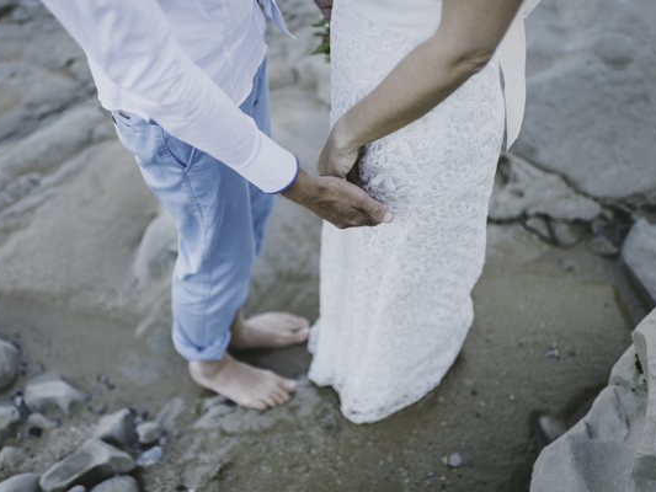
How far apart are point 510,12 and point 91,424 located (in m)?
1.84

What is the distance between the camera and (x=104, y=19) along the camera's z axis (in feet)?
3.06

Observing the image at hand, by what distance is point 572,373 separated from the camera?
7.16 ft

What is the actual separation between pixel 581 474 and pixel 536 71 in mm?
1701

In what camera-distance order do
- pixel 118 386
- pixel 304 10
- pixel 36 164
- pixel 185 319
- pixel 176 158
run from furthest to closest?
pixel 304 10, pixel 36 164, pixel 118 386, pixel 185 319, pixel 176 158

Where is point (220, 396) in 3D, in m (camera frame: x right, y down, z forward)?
(-0.38, 0.54, 2.17)

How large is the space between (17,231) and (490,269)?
200cm

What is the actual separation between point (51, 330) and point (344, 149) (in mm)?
1583

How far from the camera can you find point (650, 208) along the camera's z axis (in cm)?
264

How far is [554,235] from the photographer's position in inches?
103

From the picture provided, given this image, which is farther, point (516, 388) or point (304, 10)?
point (304, 10)

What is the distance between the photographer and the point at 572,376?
2173 mm

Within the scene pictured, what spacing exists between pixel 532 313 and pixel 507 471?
660mm

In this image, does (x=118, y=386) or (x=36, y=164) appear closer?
(x=118, y=386)

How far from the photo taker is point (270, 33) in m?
3.65

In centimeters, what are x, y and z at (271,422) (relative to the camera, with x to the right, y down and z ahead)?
(-19, 60, 206)

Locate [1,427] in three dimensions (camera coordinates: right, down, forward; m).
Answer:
(-1.06, 0.59, 1.96)

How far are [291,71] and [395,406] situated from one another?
2092 mm

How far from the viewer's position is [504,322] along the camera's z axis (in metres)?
2.34

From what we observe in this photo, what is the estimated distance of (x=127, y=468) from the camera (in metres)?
1.88

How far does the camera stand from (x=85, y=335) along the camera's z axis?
2.33 m

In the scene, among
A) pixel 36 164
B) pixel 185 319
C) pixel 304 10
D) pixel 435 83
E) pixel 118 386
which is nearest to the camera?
pixel 435 83

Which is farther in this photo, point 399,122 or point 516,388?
point 516,388
